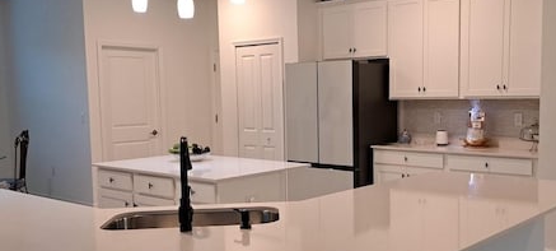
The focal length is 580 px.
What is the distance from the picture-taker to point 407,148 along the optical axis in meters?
5.06

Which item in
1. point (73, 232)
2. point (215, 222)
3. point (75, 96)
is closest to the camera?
point (73, 232)

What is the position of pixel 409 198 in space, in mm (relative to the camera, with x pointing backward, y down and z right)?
(-2617, 331, 599)

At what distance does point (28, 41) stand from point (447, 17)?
511 centimetres

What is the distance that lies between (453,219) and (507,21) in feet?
9.56

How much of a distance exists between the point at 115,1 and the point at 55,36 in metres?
0.84

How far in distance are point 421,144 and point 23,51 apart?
506 centimetres

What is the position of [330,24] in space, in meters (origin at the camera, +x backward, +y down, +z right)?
(-5.81, -1.00, 0.52)

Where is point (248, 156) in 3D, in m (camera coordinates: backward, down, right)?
(-6.41, 0.34, -0.32)

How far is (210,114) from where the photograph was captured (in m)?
7.73

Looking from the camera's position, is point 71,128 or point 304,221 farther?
point 71,128

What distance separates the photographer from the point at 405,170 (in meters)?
5.07

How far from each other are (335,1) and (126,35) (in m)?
2.52

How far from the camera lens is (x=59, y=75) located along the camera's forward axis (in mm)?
6939

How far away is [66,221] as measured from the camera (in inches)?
90.9

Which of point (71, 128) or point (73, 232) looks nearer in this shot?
point (73, 232)

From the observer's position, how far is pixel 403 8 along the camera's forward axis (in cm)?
520

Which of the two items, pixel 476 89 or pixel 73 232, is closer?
pixel 73 232

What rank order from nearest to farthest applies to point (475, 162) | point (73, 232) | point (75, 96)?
1. point (73, 232)
2. point (475, 162)
3. point (75, 96)

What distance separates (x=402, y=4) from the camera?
17.1ft

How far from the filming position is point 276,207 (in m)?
2.51

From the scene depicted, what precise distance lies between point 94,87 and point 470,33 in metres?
4.03

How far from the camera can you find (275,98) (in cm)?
608
